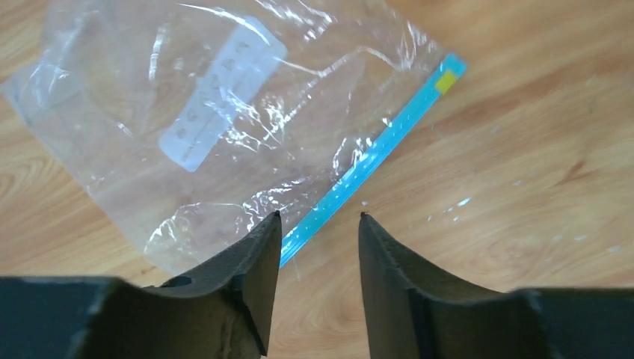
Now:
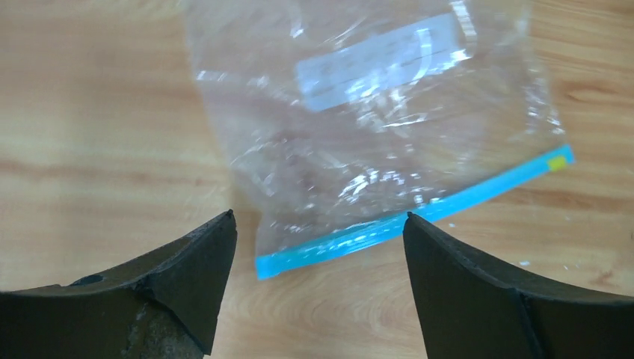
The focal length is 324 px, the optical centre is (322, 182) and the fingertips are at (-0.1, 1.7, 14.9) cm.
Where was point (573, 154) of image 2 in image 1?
[461, 60]
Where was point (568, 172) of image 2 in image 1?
[465, 82]
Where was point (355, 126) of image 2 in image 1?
[233, 161]
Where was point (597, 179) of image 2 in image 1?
[507, 69]
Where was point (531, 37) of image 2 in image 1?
out of view
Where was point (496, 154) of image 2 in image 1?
[375, 110]
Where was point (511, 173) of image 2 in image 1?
[397, 120]
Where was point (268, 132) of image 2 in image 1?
[167, 208]
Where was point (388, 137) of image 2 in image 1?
[263, 156]
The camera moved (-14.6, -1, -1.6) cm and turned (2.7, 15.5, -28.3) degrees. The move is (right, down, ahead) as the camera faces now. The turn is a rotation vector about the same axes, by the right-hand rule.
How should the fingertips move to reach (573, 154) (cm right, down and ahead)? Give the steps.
Same point in image 1: (461, 60)
Lens distortion: small
Without the rotation = (461, 60) rotated by (-2.7, -15.5, 28.3) degrees = (401, 139)
Shift in x = 401 - 573 = -172 px
Pixels from centre = 401 - 322 = 79 px
Depth = (focal length * move right - pixels from centre * move ahead) / shift = (324 * (-14.6) - 79 * (-1.6)) / (-172) = (-4730.4 - (-126.4)) / (-172) = -4604 / (-172) = 26.8 cm
Right of the camera ≈ 21.1 cm
Down from the camera ≈ -2.3 cm
Offset = (right, down, depth) - fingertips = (21.1, -2.3, 26.8) - (-0.1, 1.7, 14.9) = (21.2, -4.0, 11.9) cm
Between the fingers? no
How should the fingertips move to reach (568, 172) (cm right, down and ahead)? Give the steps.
Same point in image 1: (465, 82)
Lens distortion: small
Without the rotation = (465, 82) rotated by (-2.7, -15.5, 28.3) degrees = (395, 158)
Shift in x = 395 - 568 = -173 px
Pixels from centre = 395 - 322 = 73 px
Depth = (focal length * move right - pixels from centre * move ahead) / shift = (324 * (-14.6) - 73 * (-1.6)) / (-173) = (-4730.4 - (-116.8)) / (-173) = -4613.6 / (-173) = 26.7 cm
Right of the camera ≈ 20.5 cm
Down from the camera ≈ -0.8 cm
Offset = (right, down, depth) - fingertips = (20.5, -0.8, 26.7) - (-0.1, 1.7, 14.9) = (20.6, -2.5, 11.8) cm
Between the fingers? no
